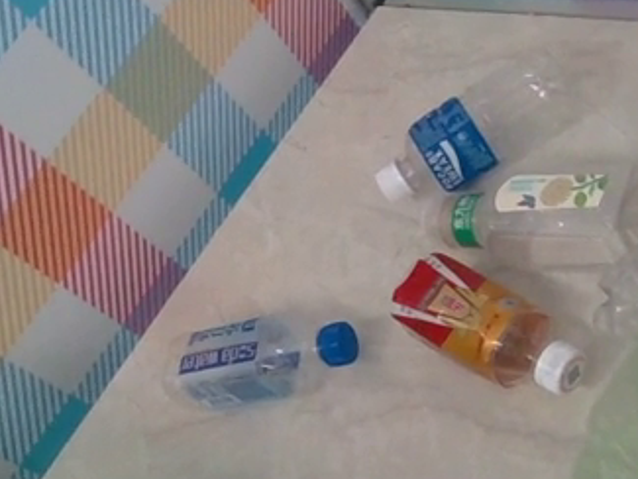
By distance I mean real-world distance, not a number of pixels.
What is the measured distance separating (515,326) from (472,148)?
0.165 metres

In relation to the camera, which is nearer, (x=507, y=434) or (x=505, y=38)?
(x=507, y=434)

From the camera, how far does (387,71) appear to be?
772mm

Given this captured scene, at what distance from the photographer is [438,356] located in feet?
1.824

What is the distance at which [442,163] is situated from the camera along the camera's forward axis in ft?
1.942

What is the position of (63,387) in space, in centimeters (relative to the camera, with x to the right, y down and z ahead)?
(-26.1, 15.2, 78.2)

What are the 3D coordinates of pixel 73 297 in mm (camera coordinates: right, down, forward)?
(-244, 58, 762)

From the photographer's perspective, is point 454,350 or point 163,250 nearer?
point 454,350

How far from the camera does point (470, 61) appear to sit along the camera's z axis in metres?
0.713

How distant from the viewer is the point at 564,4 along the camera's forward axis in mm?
705

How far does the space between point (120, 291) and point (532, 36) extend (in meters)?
0.471

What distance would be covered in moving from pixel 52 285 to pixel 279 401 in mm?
276

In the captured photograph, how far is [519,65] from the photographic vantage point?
1.937ft

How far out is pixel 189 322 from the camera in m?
0.727

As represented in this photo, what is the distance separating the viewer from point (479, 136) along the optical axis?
583 mm

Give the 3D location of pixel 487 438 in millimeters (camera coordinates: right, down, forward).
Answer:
(110, 130, 499)

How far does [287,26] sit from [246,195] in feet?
0.663

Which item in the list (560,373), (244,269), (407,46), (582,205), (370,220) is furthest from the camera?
(407,46)

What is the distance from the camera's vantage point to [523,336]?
476mm

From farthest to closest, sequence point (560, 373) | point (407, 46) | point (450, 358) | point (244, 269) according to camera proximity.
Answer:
1. point (407, 46)
2. point (244, 269)
3. point (450, 358)
4. point (560, 373)

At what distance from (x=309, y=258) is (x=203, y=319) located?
120 mm

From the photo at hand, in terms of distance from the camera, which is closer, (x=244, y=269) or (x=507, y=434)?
(x=507, y=434)

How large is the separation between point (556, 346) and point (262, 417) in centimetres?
25.4
